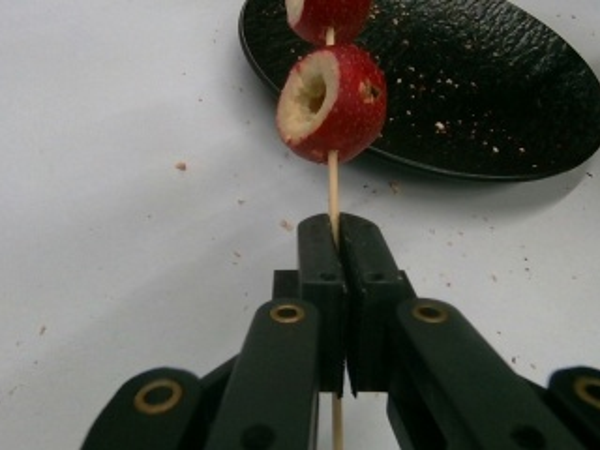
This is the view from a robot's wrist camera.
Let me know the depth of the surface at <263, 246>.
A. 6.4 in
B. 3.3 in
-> A.
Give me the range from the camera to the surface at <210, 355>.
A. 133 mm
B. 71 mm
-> A.
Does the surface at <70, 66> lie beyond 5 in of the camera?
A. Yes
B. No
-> A.
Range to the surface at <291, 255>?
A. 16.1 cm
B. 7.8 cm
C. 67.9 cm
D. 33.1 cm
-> A.
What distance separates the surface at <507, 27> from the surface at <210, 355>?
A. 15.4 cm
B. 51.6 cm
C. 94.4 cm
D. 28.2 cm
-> D.
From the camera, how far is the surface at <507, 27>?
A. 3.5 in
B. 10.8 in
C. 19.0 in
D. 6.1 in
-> B.
